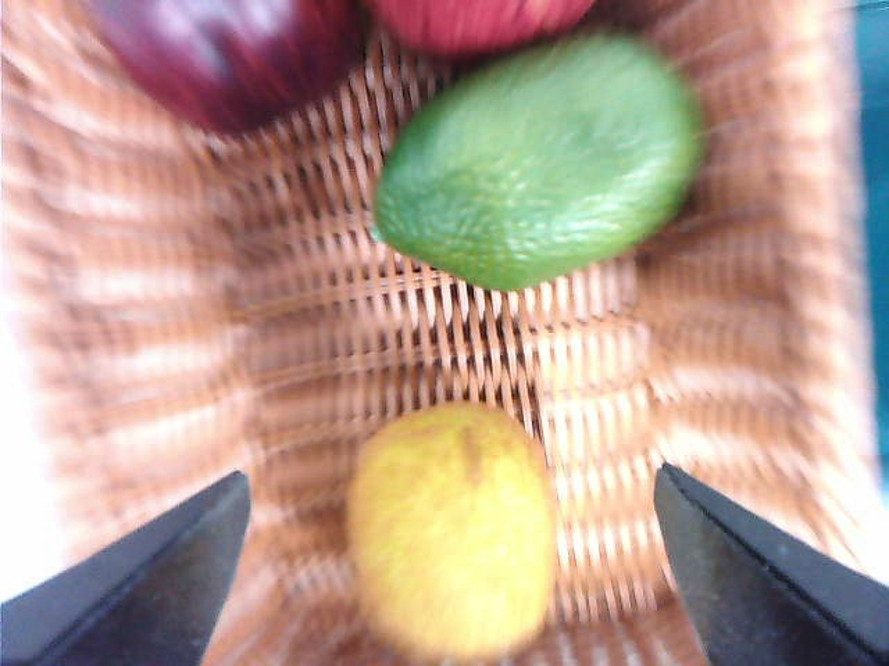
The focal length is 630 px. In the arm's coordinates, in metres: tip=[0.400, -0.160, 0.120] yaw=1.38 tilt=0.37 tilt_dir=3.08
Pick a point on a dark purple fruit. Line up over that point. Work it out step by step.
Dark purple fruit: at (224, 57)
Spot straight below the gripper: (466, 455)
Error right in the image ≈ -0.056 m
Error up in the image ≈ 0.095 m
Image right, in the arm's axes = (cos(yaw), sin(yaw)) = (cos(1.38), sin(1.38)) = (0.190, 0.982)
Image up, in the arm's axes = (-sin(yaw), cos(yaw)) = (-0.982, 0.190)
Move = error right × image right + error up × image up = -0.056 × (0.190, 0.982) + 0.095 × (-0.982, 0.190) = (-0.104, -0.037) m
Target = tip + move = (0.400, -0.160) + (-0.104, -0.037) = (0.296, -0.197) m
Distance to move = √((-0.104)² + (-0.037)²) = 0.110 m
Lined up already (within 0.02 m)? 0.110 ≥ 0.02, so no
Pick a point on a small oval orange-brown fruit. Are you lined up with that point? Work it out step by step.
Small oval orange-brown fruit: at (452, 527)
Spot straight below the gripper: (466, 455)
Error right in the image ≈ -0.004 m
Error up in the image ≈ -0.018 m
Image right, in the arm's axes = (cos(yaw), sin(yaw)) = (cos(1.38), sin(1.38)) = (0.190, 0.982)
Image up, in the arm's axes = (-sin(yaw), cos(yaw)) = (-0.982, 0.190)
Move = error right × image right + error up × image up = -0.004 × (0.190, 0.982) + (-0.018) × (-0.982, 0.190) = (0.017, -0.007) m
Target = tip + move = (0.400, -0.160) + (0.017, -0.007) = (0.417, -0.167) m
Distance to move = √(0.017² + (-0.007)²) = 0.018 m
Lined up (within 0.02 m)? 0.018 < 0.02, so yes
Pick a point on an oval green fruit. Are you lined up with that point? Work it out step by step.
Oval green fruit: at (541, 163)
Spot straight below the gripper: (466, 455)
Error right in the image ≈ 0.017 m
Error up in the image ≈ 0.069 m
Image right, in the arm's axes = (cos(yaw), sin(yaw)) = (cos(1.38), sin(1.38)) = (0.190, 0.982)
Image up, in the arm's axes = (-sin(yaw), cos(yaw)) = (-0.982, 0.190)
Move = error right × image right + error up × image up = 0.017 × (0.190, 0.982) + 0.069 × (-0.982, 0.190) = (-0.065, 0.030) m
Target = tip + move = (0.400, -0.160) + (-0.065, 0.030) = (0.335, -0.130) m
Distance to move = √((-0.065)² + 0.030²) = 0.072 m
Lined up (within 0.02 m)? 0.072 ≥ 0.02, so no
